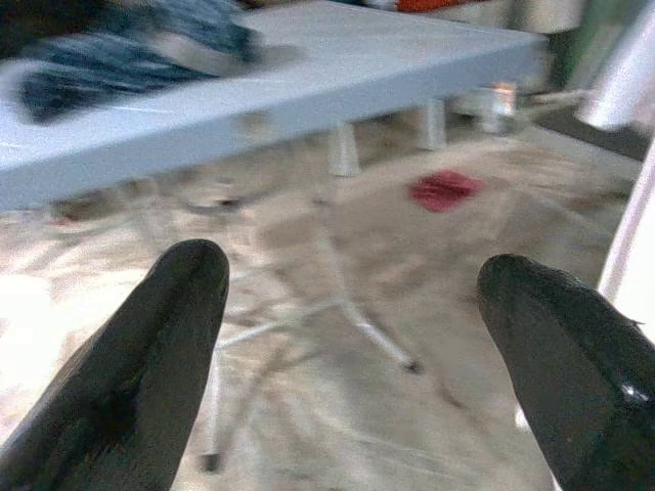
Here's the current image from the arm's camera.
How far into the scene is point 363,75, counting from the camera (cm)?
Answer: About 46.4cm
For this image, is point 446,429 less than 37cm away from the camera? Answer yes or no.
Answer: No
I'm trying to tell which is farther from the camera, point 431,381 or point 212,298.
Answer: Point 431,381
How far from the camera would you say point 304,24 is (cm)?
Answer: About 80.1cm
